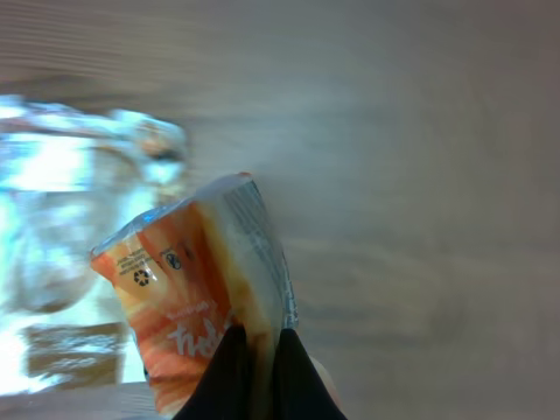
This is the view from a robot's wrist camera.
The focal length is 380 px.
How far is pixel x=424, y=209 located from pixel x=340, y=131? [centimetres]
9.8 centimeters
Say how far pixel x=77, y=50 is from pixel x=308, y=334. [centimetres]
30.6 centimeters
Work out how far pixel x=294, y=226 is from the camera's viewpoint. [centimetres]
32.1 centimeters
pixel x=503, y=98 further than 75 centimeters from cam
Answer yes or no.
no
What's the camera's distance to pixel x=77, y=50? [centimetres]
30.4 centimeters
